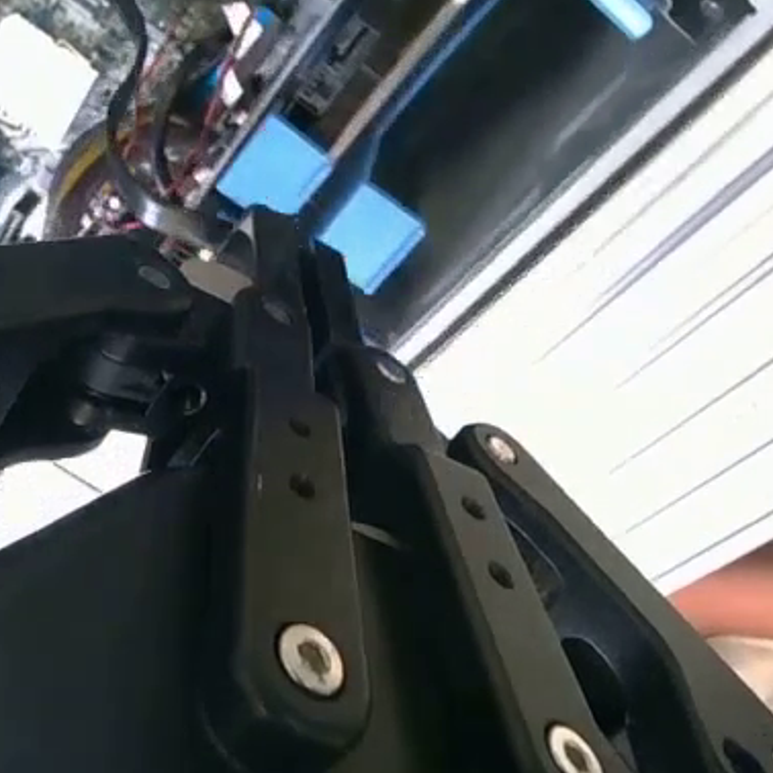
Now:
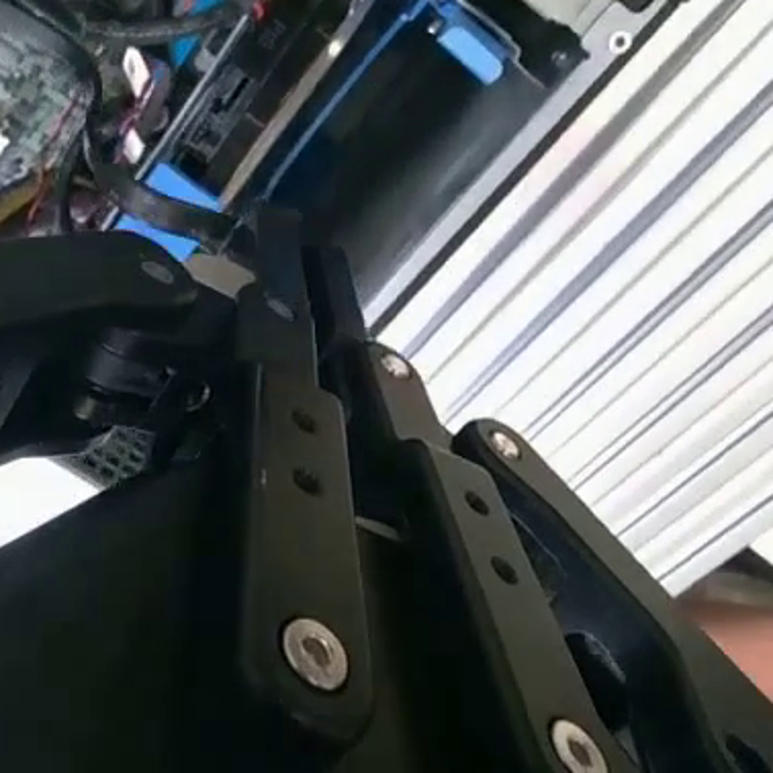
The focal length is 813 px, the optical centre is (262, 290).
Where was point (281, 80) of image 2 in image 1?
[403, 31]
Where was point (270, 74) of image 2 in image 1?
[393, 25]
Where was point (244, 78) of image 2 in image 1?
[364, 28]
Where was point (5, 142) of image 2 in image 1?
[94, 74]
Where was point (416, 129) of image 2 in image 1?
[530, 71]
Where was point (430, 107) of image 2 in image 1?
[547, 46]
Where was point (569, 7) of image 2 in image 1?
out of view
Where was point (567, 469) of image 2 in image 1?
[657, 417]
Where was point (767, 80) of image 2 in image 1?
out of view
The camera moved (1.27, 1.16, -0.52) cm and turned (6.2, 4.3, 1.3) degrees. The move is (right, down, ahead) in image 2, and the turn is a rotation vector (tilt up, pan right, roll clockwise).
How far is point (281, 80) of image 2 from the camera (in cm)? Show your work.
Match in image 1: (403, 31)
Lens distortion: small
Corrected for the turn = (403, 31) rotated by (-6.2, -4.3, -1.3) degrees = (333, 125)
Disparity in x = 333 - 281 = 52 px
Pixels from centre = 333 - 262 = 71 px
Depth = (focal length × move right - pixels from centre × move ahead) / disparity = (813 × 1.27 - 71 × (-0.52)) / 52 = (1032.51 - (-36.92)) / 52 = 1069.43 / 52 = 20.6 cm
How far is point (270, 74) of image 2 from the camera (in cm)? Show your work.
Match in image 1: (393, 25)
Lens distortion: small
Corrected for the turn = (393, 25) rotated by (-6.2, -4.3, -1.3) degrees = (323, 119)
Disparity in x = 323 - 270 = 53 px
Pixels from centre = 323 - 262 = 61 px
Depth = (focal length × move right - pixels from centre × move ahead) / disparity = (813 × 1.27 - 61 × (-0.52)) / 53 = (1032.51 - (-31.72)) / 53 = 1064.23 / 53 = 20.1 cm
